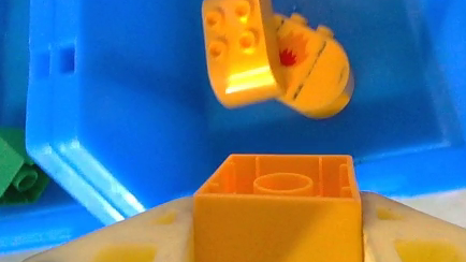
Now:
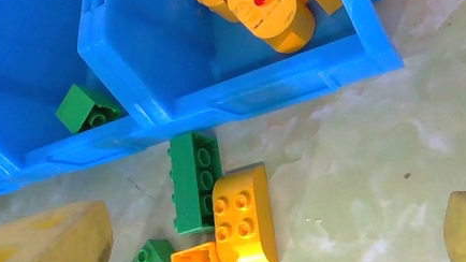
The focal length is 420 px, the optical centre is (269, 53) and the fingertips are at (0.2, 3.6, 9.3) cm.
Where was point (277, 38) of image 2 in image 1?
[323, 106]
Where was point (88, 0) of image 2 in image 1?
[43, 56]
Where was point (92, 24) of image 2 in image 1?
[54, 105]
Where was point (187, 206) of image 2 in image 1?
out of view
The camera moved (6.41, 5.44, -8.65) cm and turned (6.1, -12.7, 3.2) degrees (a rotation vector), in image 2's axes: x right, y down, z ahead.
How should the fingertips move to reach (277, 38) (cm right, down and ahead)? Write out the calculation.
Match in image 1: (323, 106)
Lens distortion: small
Without the rotation = (323, 106) rotated by (-6.1, 12.7, -3.2) degrees = (429, 151)
Shift in x = 429 − 277 = 152 px
Pixels from centre = 429 − 269 = 160 px
Depth = (focal length × move right − pixels from centre × move ahead) / shift = (420 × 6.41 − 160 × (-8.65)) / 152 = (2692.2 − (-1384)) / 152 = 4076.2 / 152 = 26.8 cm
Right of the camera = (x − centre x) × depth / focal length = (277 − 269) × 26.8 / 420 = 0.5 cm
Down from the camera = (y − centre y) × depth / focal length = (38 − 53) × 26.8 / 420 = -1.0 cm
Offset = (right, down, depth) − fingertips = (0.5, -1.0, 26.8) − (0.2, 3.6, 9.3) = (0.3, -4.6, 17.5) cm
Between the fingers? no
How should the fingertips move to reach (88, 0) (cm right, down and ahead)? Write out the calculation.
Match in image 1: (43, 56)
Lens distortion: small
Without the rotation = (43, 56) rotated by (-6.1, 12.7, -3.2) degrees = (152, 108)
Shift in y = 108 − 0 = 108 px
Pixels from centre = 108 − 53 = 55 px
Depth = (focal length × move down − pixels from centre × move ahead) / shift = (420 × 5.44 − 55 × (-8.65)) / 108 = (2284.8 − (-475.75)) / 108 = 2760.55 / 108 = 25.6 cm
Right of the camera = (x − centre x) × depth / focal length = (88 − 269) × 25.6 / 420 = -11.0 cm
Down from the camera = (y − centre y) × depth / focal length = (0 − 53) × 25.6 / 420 = -3.2 cm
Offset = (right, down, depth) − fingertips = (-11.0, -3.2, 25.6) − (0.2, 3.6, 9.3) = (-11.2, -6.8, 16.3) cm
Between the fingers? no
